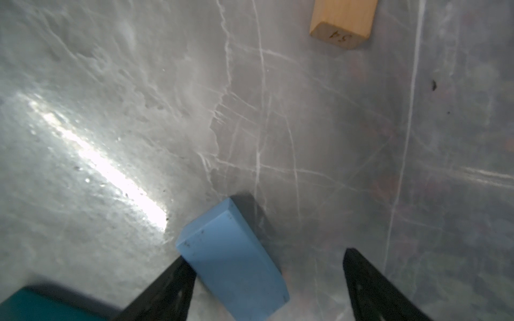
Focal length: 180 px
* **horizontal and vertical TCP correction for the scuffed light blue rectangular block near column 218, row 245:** left 2.3 cm; up 2.0 cm
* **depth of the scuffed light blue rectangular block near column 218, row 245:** 8.0 cm
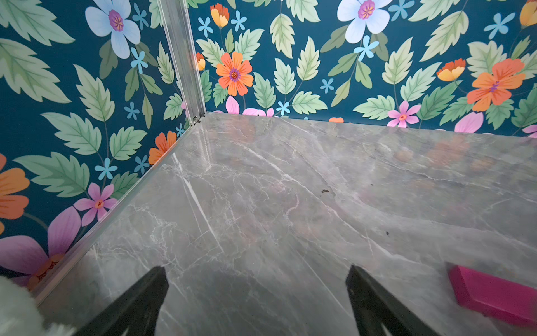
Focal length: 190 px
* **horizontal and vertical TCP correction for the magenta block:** right 18.1 cm; down 6.7 cm
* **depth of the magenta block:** 15.4 cm
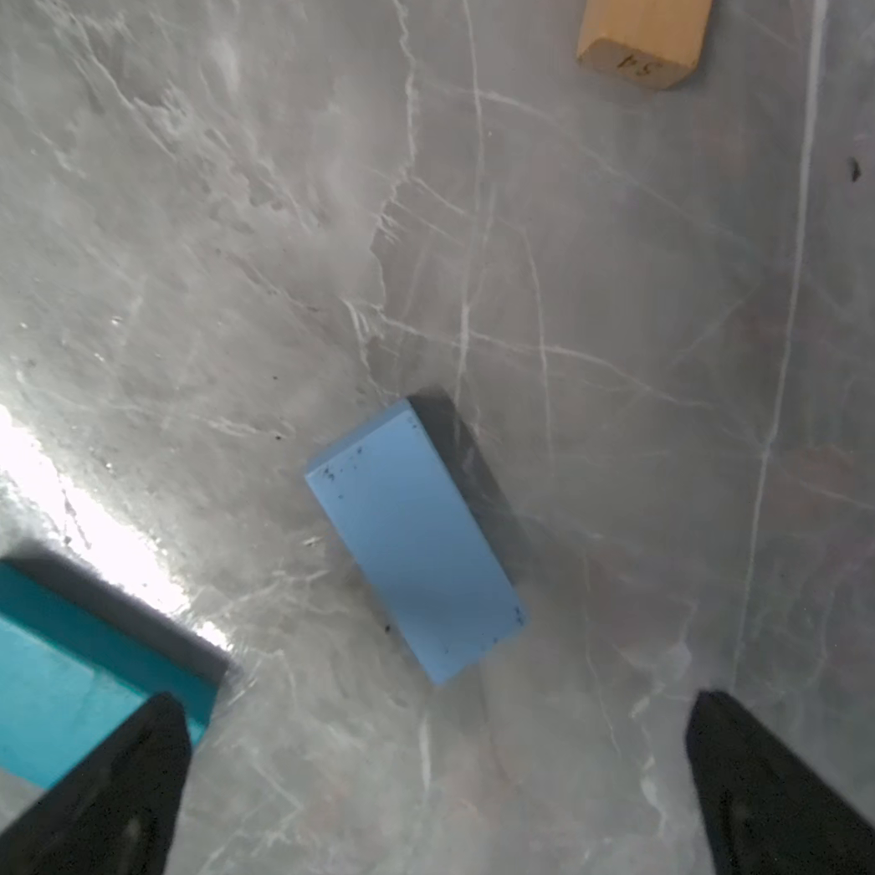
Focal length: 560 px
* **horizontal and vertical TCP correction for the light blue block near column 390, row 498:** left 0.9 cm; up 1.2 cm
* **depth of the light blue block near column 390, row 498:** 13.1 cm
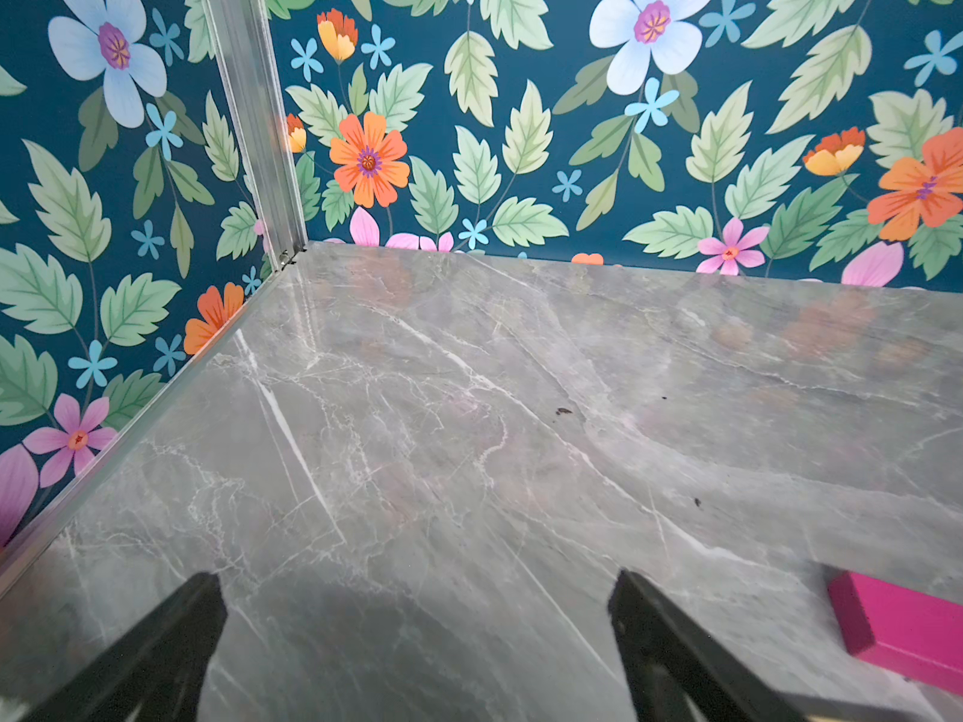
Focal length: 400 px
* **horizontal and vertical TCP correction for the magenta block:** right 18.0 cm; down 6.6 cm
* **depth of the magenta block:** 16.1 cm
